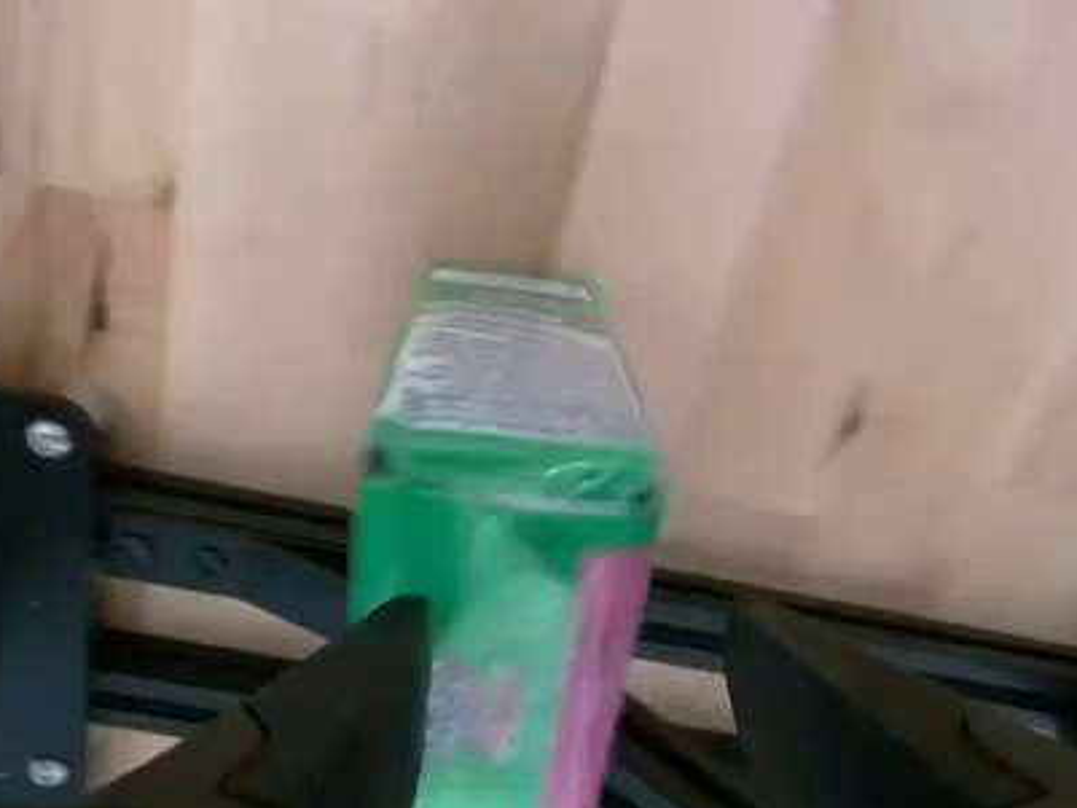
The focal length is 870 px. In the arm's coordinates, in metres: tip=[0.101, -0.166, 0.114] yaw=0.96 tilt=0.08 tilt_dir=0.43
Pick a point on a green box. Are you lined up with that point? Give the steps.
Green box: pixel (498, 524)
Spot straight below the gripper: (577, 619)
Error right in the picture ~ -0.011 m
Error up in the picture ~ 0.014 m
Picture right, in the arm's axes = (cos(yaw), sin(yaw)) = (cos(0.96), sin(0.96)) = (0.574, 0.819)
Picture up, in the arm's axes = (-sin(yaw), cos(yaw)) = (-0.819, 0.574)
Move = error right * picture right + error up * picture up = -0.011 * (0.574, 0.819) + 0.014 * (-0.819, 0.574) = (-0.018, -0.001) m
New position = tip + move = (0.101, -0.166) + (-0.018, -0.001) = (0.083, -0.167) m
Length of the move = sqrt((-0.018)**2 + (-0.001)**2) = 0.018 m
Lined up (within 0.02 m)? 0.018 < 0.02, so yes
